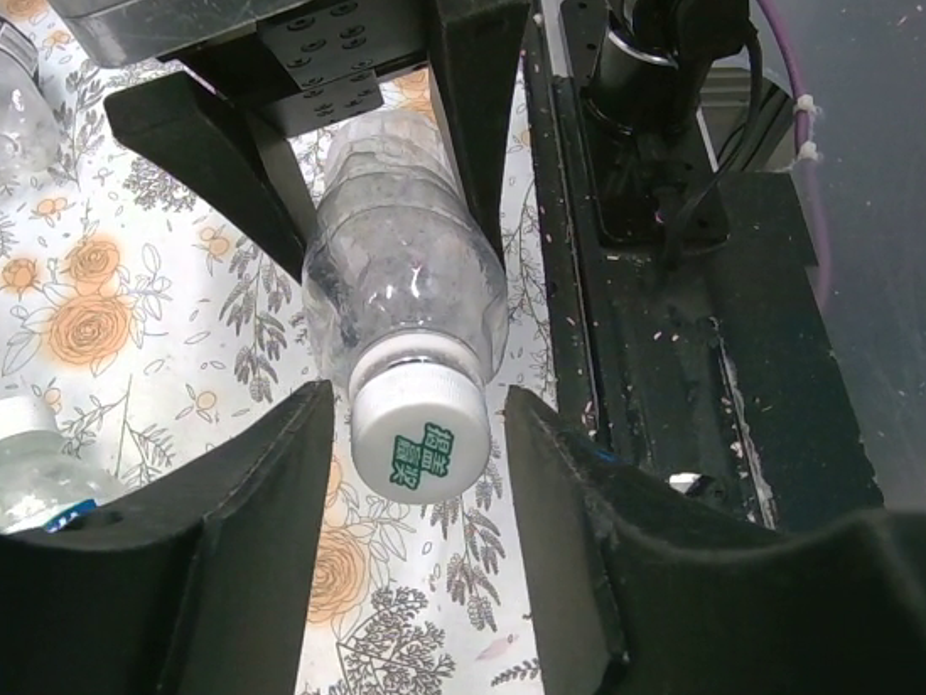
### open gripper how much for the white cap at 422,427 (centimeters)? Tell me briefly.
The width across the white cap at 422,427 works out to 2.8 cm.

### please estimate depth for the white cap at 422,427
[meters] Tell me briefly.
The z-distance from the camera to the white cap at 422,427 is 0.133 m.

